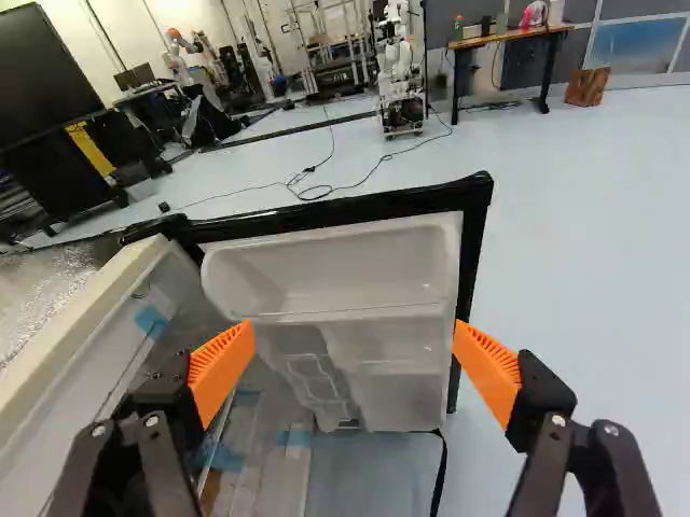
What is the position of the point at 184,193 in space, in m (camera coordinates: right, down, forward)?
(-1.998, -0.892, 2.988)

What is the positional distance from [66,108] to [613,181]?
5.02 metres

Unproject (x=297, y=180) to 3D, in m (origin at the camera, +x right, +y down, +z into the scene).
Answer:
(-0.588, -0.895, 2.579)

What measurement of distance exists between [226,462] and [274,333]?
0.37 m

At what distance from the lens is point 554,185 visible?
1.68m

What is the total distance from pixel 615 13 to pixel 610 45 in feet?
0.92

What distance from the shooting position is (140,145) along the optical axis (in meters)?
3.42

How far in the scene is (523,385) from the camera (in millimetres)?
118

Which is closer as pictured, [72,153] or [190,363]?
[190,363]

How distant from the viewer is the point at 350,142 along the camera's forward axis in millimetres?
3112

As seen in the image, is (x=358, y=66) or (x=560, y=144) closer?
(x=560, y=144)

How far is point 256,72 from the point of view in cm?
627.2

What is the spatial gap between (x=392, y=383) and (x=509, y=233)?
122.6 cm

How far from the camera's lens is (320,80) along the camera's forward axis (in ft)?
16.74

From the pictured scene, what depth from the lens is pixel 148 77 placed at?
190.13 inches

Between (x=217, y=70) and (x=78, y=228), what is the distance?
5.22 metres

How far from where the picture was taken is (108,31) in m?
4.21

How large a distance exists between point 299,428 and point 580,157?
251.0 cm

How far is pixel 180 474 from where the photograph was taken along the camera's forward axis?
8.4 cm

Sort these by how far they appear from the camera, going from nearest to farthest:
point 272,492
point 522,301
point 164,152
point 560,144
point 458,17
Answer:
1. point 272,492
2. point 522,301
3. point 560,144
4. point 458,17
5. point 164,152

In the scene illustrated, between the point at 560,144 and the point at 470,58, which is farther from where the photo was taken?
the point at 470,58

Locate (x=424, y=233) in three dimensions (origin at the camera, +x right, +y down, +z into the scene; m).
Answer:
(0.098, -0.052, 0.366)

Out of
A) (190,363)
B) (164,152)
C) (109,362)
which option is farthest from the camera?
(164,152)
